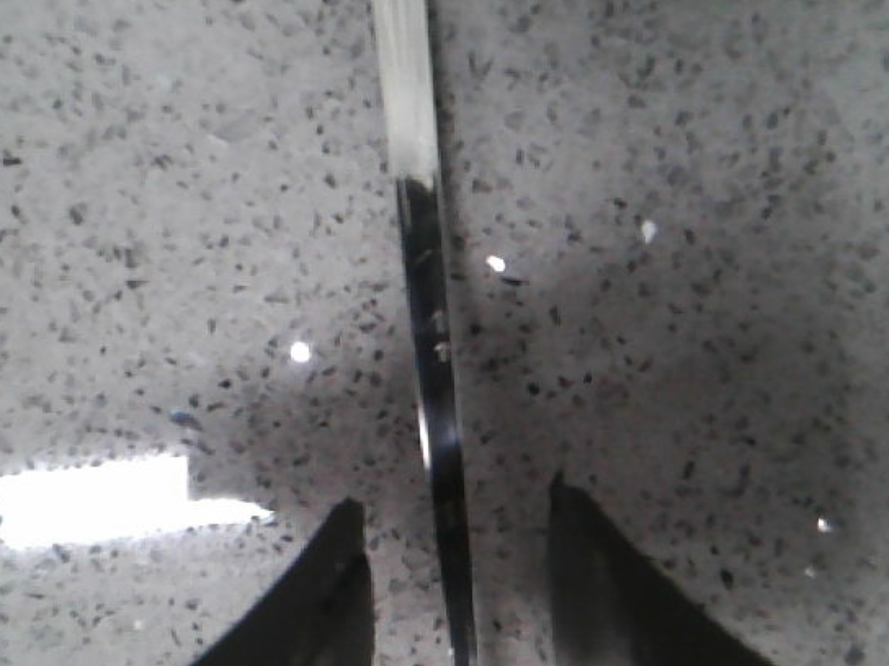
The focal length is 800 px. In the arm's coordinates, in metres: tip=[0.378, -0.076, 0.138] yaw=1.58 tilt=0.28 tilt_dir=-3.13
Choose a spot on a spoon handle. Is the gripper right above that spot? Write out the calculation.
Spoon handle: pixel (428, 346)
Going straight down, the gripper lands at: (465, 503)
Error right in the image ≈ -0.006 m
Error up in the image ≈ 0.028 m
Image right, in the arm's axes = (cos(yaw), sin(yaw)) = (cos(1.58), sin(1.58)) = (-0.009, 1.000)
Image up, in the arm's axes = (-sin(yaw), cos(yaw)) = (-1.000, -0.009)
Move = error right * image right + error up * image up = -0.006 * (-0.009, 1.000) + 0.028 * (-1.000, -0.009) = (-0.028, -0.006) m
Target = tip + move = (0.378, -0.076) + (-0.028, -0.006) = (0.350, -0.082) m
Length of the move = sqrt((-0.028)^2 + (-0.006)^2) = 0.029 m
Lined up (within 0.02 m)? 0.029 >= 0.02, so no
